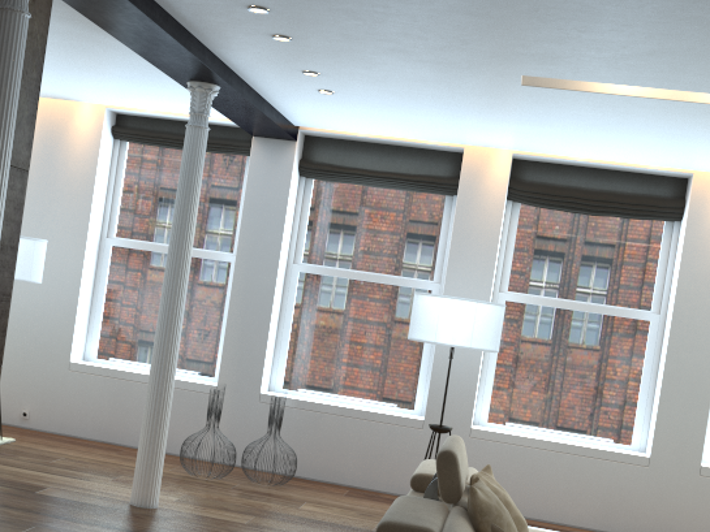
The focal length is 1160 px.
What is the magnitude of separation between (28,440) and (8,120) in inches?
214

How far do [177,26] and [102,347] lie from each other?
4.81 m

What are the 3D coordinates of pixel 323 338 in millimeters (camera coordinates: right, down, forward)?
(-281, 653, 10312)

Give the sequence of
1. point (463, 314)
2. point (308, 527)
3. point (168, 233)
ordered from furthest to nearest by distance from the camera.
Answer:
point (168, 233)
point (463, 314)
point (308, 527)

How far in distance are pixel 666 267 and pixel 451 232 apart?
181 cm

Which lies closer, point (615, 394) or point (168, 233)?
point (615, 394)

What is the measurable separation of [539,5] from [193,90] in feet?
10.3

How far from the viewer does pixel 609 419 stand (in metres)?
9.94

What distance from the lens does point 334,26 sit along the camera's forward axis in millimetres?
6122

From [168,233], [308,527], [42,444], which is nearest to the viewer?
[308,527]

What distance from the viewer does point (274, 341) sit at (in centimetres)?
1030

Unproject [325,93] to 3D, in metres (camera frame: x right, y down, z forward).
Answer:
(-0.21, -1.20, 8.08)

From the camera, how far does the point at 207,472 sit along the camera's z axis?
9471 millimetres

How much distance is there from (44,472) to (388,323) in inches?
133

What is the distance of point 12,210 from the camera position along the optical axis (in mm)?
5648

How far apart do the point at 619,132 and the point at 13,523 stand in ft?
15.7

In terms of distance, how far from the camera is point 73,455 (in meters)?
9.26

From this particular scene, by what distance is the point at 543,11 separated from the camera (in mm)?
5319

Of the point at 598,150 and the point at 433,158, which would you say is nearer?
the point at 598,150

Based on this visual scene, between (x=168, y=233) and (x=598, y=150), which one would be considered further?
(x=168, y=233)

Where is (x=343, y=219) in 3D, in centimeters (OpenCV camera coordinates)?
(-11, -42, 1038)

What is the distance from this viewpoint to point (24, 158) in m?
5.71

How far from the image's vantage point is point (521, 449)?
9.70m
